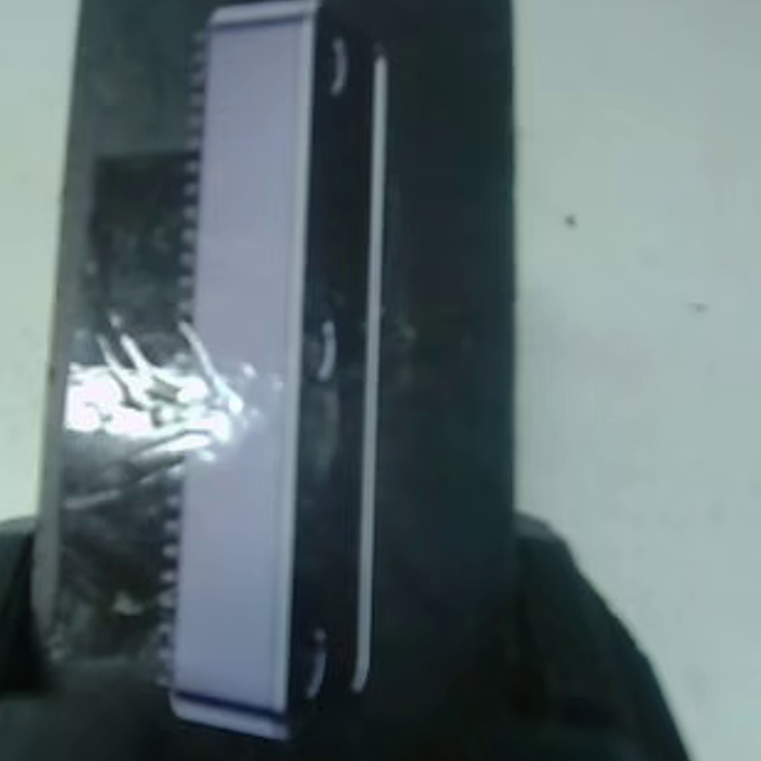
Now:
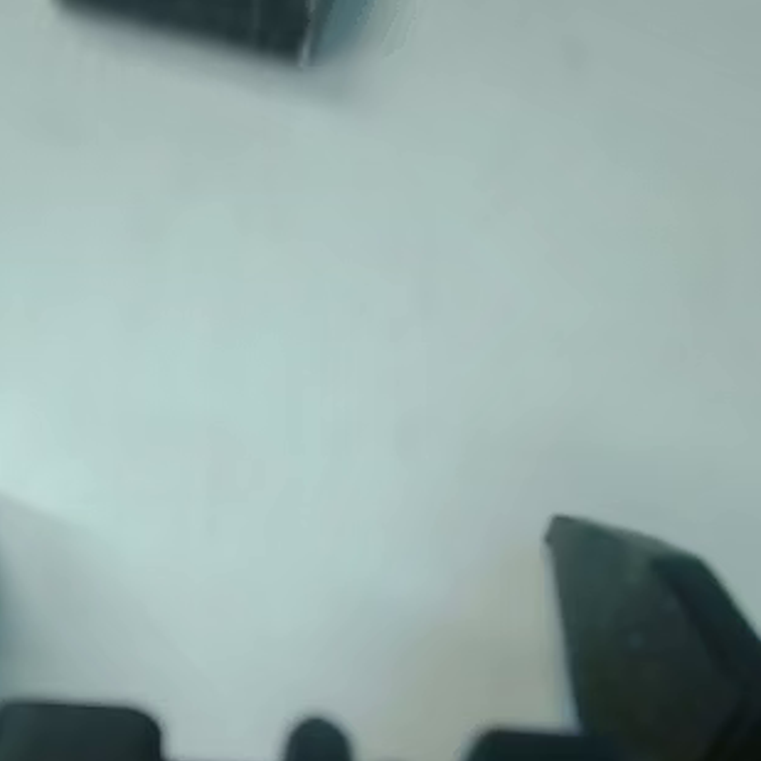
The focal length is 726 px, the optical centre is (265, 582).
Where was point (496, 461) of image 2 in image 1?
out of view
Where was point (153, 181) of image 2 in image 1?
out of view
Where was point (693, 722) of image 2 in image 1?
on the gripper
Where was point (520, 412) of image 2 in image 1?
out of view
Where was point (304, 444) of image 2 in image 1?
out of view
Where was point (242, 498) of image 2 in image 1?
out of view
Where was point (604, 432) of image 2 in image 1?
out of view
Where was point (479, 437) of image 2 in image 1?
out of view
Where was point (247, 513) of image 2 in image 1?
out of view
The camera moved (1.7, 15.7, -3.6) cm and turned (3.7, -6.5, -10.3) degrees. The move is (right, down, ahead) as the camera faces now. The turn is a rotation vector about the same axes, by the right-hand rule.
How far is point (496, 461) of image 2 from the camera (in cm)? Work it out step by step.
In image 1: out of view, so can't triangulate
Estimated depth ~ 12.5 cm
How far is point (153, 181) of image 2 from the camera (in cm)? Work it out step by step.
In image 1: out of view, so can't triangulate
Estimated depth ~ 13.9 cm
